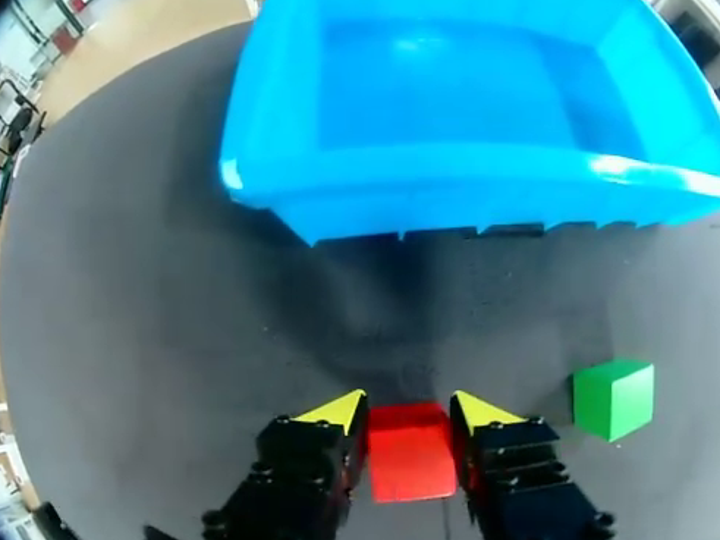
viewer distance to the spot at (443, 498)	108 mm
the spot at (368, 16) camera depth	142 mm
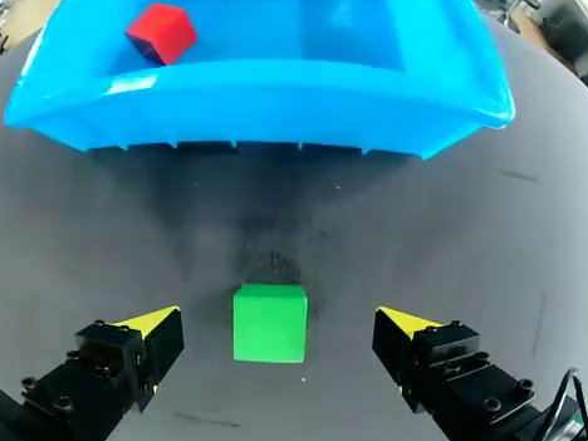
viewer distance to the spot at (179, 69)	65 mm
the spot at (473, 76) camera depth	80 mm
